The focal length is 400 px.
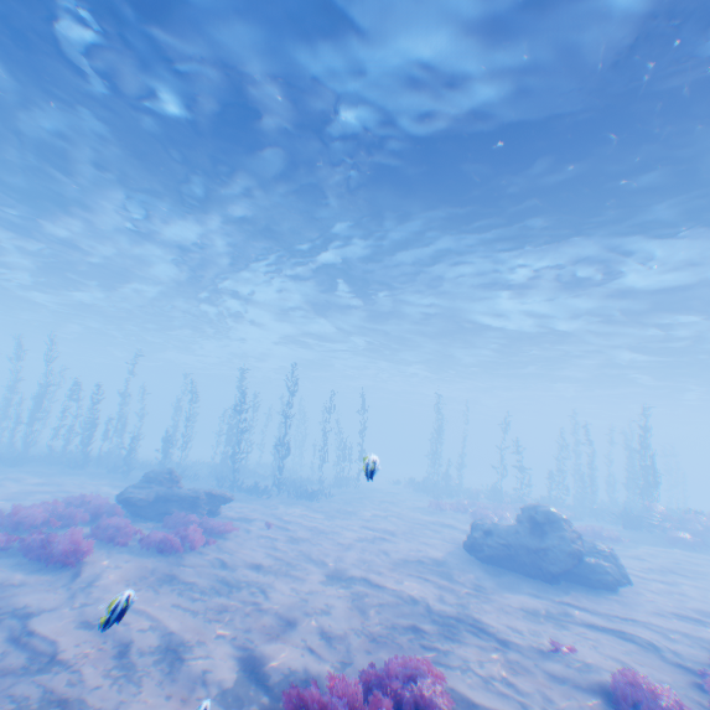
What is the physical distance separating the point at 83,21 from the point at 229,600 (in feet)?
45.3

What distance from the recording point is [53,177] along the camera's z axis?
52.2 ft

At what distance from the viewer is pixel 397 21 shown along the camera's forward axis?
874cm

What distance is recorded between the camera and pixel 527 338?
3053 cm

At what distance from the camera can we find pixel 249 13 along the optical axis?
8.87 m

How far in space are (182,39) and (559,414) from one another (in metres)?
82.3

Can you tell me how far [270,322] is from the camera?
33879 mm

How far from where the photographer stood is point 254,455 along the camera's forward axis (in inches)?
2159

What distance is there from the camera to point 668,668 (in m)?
7.91

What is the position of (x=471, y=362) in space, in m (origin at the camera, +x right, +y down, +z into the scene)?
(11.85, 0.77, 40.58)

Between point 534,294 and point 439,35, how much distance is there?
52.2 feet

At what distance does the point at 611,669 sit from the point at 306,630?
595 cm

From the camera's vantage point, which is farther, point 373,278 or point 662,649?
point 373,278

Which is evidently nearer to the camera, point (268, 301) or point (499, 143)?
point (499, 143)

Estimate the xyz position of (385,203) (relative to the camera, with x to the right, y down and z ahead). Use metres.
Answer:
(1.17, -5.77, 15.30)

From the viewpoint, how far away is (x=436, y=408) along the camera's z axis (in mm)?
33944

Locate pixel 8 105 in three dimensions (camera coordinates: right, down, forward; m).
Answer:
(-10.76, -7.72, 12.32)

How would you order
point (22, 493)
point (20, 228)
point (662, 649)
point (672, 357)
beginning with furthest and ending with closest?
point (672, 357), point (20, 228), point (22, 493), point (662, 649)

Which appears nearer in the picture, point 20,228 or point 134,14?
point 134,14

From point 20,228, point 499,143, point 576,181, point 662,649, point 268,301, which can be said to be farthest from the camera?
point 268,301

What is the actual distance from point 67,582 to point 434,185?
15.2 metres

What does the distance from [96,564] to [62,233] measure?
60.5 feet

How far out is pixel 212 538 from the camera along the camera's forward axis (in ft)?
41.0
